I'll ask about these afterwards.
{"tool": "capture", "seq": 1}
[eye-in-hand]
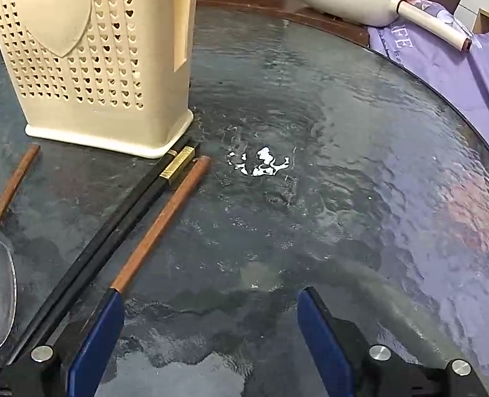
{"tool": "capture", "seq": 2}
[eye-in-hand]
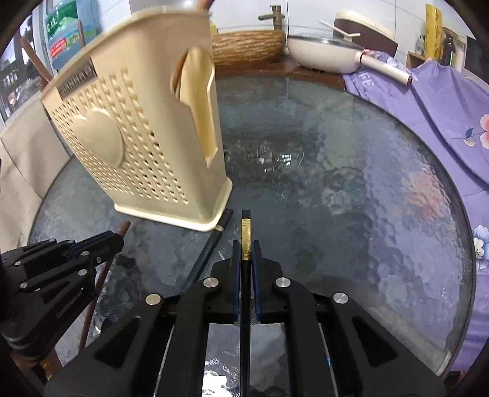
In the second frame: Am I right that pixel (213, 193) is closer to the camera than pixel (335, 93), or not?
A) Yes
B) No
A)
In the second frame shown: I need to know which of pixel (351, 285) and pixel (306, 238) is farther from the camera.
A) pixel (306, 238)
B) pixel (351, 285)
A)
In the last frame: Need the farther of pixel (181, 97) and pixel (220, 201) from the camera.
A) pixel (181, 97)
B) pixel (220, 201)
B)
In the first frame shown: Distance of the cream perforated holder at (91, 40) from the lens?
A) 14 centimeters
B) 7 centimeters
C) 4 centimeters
A)
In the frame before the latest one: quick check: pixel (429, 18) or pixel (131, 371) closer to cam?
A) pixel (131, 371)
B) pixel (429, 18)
A)
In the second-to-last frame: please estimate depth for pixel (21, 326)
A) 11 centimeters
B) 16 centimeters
A)
